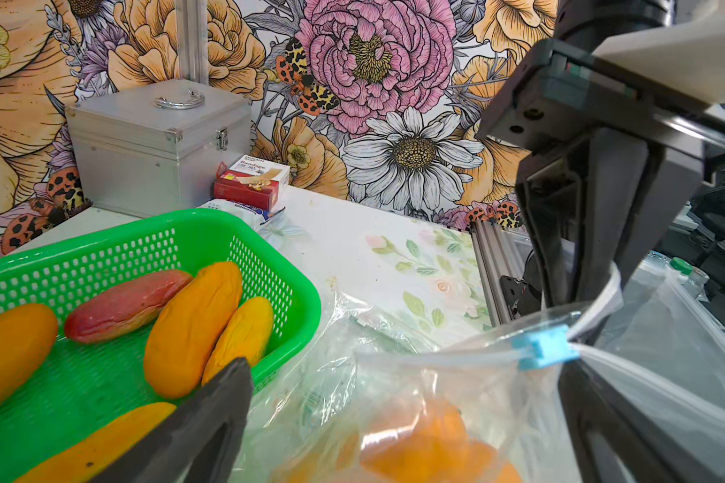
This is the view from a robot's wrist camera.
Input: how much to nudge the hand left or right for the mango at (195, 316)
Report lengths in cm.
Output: left 24.0 centimeters
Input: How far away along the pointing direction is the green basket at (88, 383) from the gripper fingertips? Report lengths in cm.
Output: 14.7 centimeters
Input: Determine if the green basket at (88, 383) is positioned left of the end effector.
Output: yes
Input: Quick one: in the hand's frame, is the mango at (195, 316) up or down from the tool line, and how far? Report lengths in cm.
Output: down 18.4 centimeters
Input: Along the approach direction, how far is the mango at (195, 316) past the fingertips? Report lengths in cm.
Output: 19.8 centimeters
